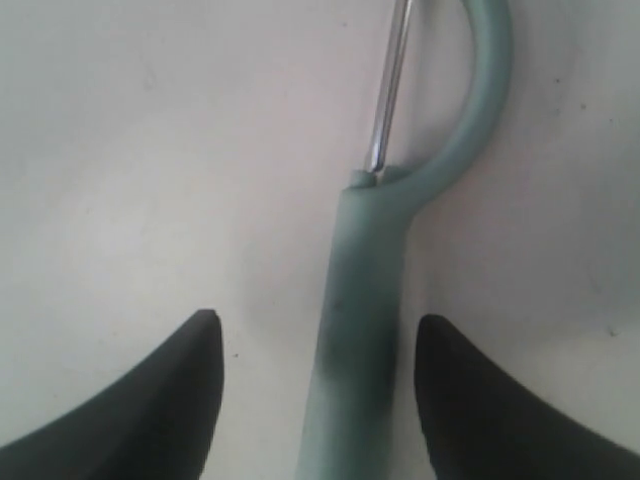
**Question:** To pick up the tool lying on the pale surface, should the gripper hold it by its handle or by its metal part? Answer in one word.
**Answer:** Handle

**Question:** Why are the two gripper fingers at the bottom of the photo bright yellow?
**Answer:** They aren't yellow; the two gripper fingers are black or very dark.

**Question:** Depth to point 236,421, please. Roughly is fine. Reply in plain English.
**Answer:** Approximately 6 in.

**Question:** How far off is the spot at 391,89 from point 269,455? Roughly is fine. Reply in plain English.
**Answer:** roughly 4 in

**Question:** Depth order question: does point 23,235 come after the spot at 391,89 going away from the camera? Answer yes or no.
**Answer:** yes

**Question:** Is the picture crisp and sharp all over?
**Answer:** No, the picture looks soft and somewhat blurry.

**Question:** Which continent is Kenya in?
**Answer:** Kenya is in Africa.

